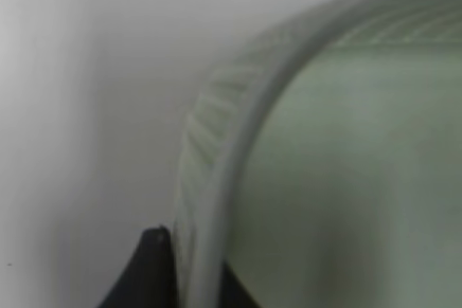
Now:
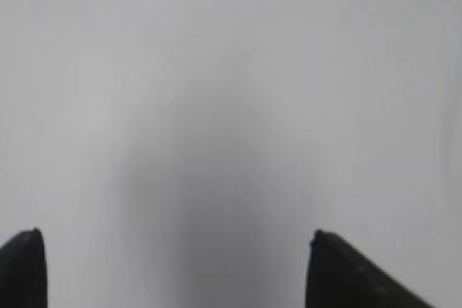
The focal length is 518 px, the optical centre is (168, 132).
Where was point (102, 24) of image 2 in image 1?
out of view
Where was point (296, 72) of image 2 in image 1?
out of view
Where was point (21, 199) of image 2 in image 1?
out of view
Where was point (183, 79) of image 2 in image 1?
out of view
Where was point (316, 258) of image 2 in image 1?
on the gripper
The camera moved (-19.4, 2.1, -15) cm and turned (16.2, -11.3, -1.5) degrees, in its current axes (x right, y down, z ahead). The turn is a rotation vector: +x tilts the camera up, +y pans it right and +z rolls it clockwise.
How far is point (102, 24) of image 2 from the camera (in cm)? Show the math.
Same point in image 1: out of view, so can't triangulate
Depth ≈ 35.0 cm
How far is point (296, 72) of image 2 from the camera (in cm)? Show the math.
Same point in image 1: out of view, so can't triangulate
Depth ≈ 34.6 cm
